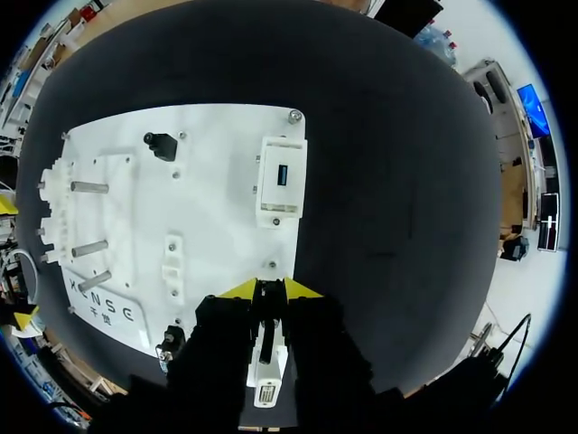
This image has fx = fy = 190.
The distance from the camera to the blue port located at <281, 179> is 11.3 centimetres.
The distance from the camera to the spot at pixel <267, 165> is 11.3 centimetres.
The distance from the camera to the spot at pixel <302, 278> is 14.4 centimetres.
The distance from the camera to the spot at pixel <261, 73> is 13.6 centimetres.
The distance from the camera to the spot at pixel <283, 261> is 13.6 centimetres.
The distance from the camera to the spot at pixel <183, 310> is 13.2 centimetres.
